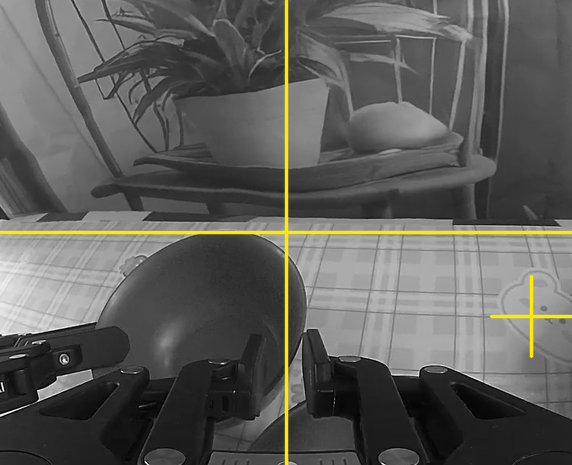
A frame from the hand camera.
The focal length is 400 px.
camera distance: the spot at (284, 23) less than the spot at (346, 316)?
no
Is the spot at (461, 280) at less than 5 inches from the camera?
no
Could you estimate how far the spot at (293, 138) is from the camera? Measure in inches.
14.1
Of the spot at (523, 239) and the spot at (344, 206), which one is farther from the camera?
spot at (344, 206)
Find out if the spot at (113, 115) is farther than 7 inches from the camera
yes
